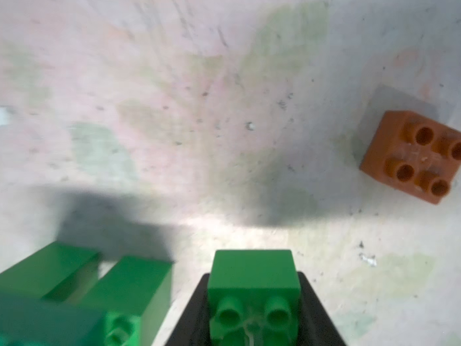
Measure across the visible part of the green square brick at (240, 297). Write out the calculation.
Actual size ≈ 3.0 cm
Edges: (207, 297), (299, 297)
Size in pixels = 299 - 207 = 92 px
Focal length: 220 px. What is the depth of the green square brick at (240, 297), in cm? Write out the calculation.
Depth = focal length · actual size / size in pixels = 220 · 3.0 / 92 = 7.2 cm
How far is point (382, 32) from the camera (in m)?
0.106
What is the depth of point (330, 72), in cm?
11.1
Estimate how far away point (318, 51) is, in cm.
11.0
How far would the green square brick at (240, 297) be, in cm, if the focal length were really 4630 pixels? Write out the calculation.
Depth = focal length · actual size / size in pixels = 4630 · 3.0 / 92 = 151.0 cm
